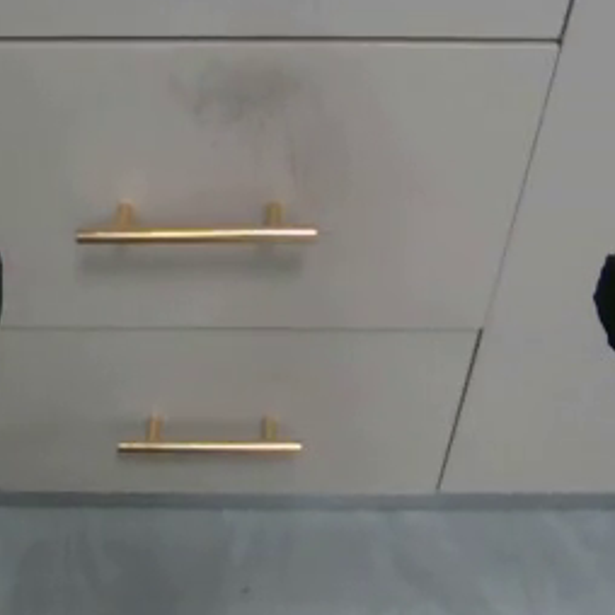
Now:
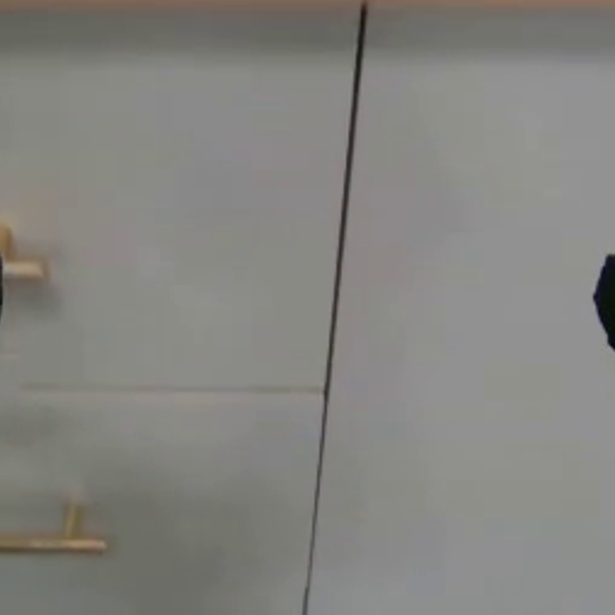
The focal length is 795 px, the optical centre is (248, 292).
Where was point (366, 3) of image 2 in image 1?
out of view
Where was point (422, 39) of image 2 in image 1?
out of view
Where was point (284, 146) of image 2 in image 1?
out of view
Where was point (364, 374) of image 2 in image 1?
out of view
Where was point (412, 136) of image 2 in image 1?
out of view
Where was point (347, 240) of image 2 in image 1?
out of view
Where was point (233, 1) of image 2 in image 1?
out of view
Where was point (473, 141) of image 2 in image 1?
out of view
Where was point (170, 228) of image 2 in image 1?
out of view
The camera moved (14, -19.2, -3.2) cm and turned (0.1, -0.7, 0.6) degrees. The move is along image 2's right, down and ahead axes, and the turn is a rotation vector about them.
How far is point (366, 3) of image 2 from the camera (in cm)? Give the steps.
Same point in image 1: out of view, so can't triangulate
Depth by eye ~ 29.6 cm
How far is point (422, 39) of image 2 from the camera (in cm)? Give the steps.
Same point in image 1: out of view, so can't triangulate
Depth by eye ~ 30.5 cm
